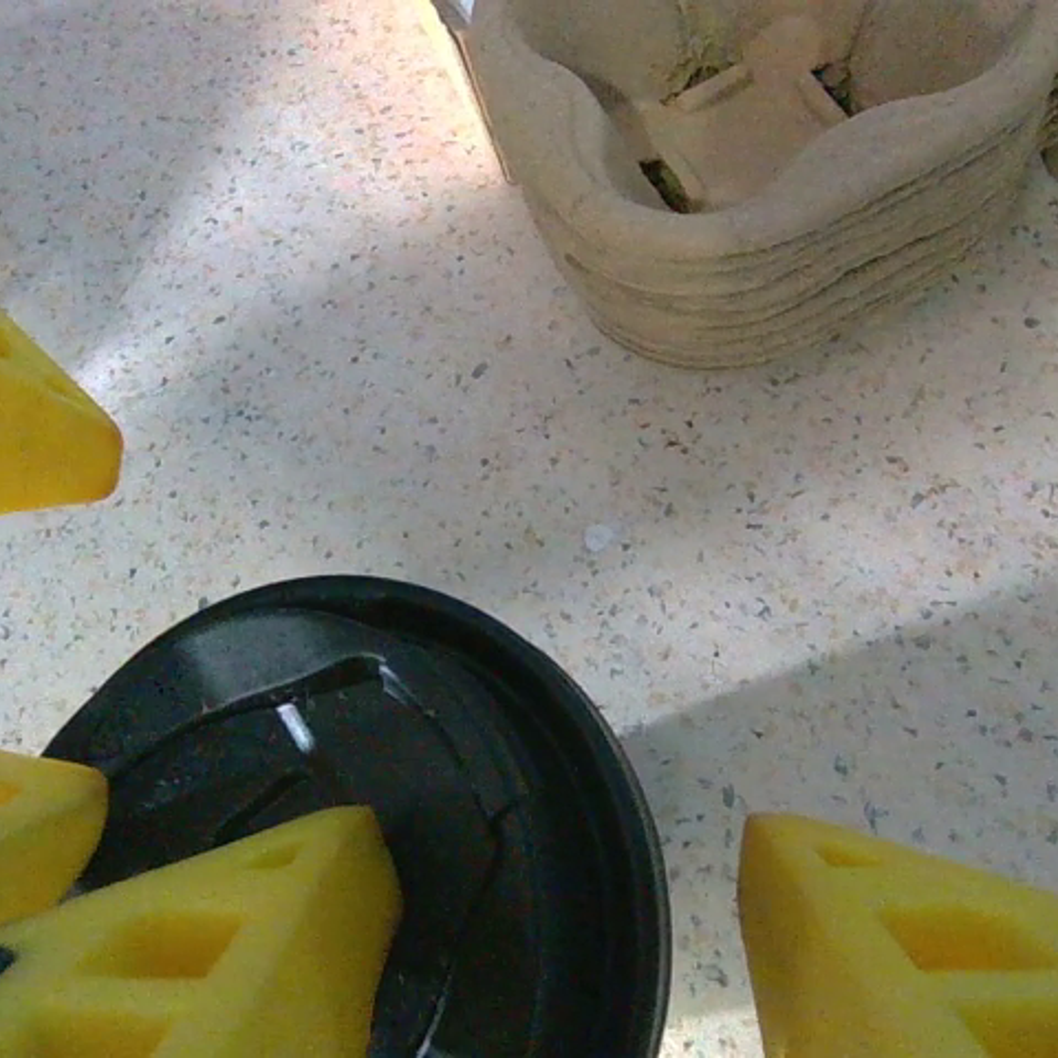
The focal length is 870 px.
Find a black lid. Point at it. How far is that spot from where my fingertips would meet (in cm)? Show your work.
Where the fingertips would meet: pixel (558, 858), depth ≈ 9.3 cm
Black lid: pixel (305, 695), depth ≈ 10.2 cm
Ahead = object depth - fingertip depth = 10.2 - 9.3 = 0.9 cm
Right of the fingertips ≈ -3.0 cm
Down from the fingertips ≈ -1.6 cm
Distance = sqrt(ahead^2 + right^2 + down^2) = sqrt(0.9^2 + (-3.0)^2 + (-1.6)^2) = 3.5 cm
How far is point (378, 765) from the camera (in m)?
0.10
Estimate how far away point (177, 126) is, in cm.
31.8
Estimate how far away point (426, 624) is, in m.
0.11
